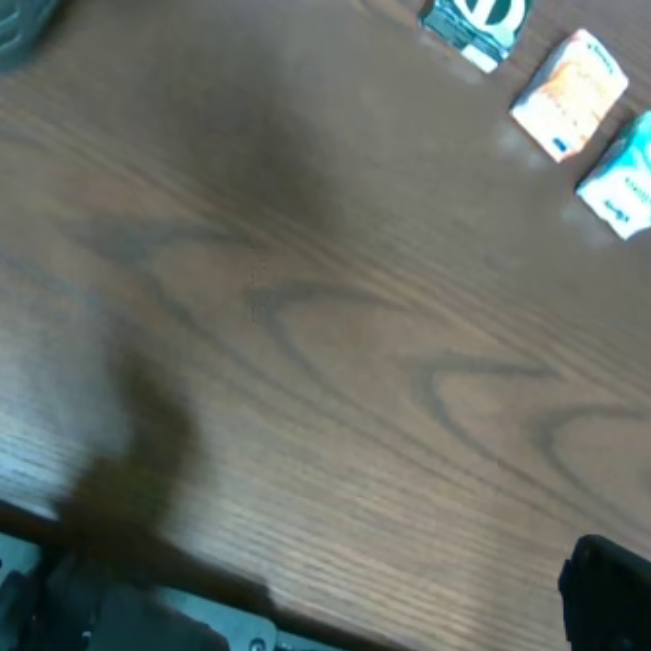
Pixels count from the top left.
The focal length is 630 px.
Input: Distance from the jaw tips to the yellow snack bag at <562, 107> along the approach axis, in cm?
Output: 38.3
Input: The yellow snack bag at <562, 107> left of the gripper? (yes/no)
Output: no
